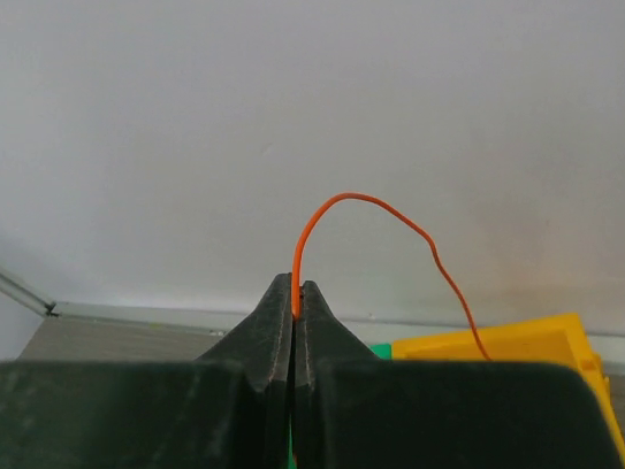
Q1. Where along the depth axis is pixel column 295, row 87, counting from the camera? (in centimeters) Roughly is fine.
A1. 25

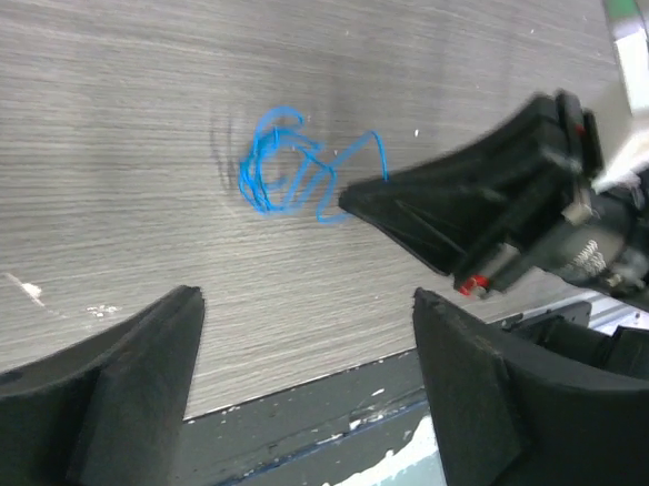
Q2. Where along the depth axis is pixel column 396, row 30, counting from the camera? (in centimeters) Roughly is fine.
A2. 31

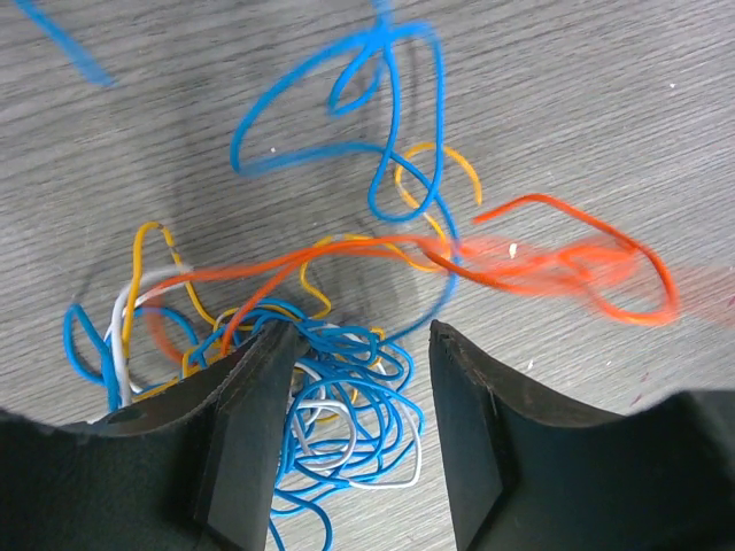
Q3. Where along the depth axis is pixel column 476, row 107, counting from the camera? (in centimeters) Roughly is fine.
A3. 14

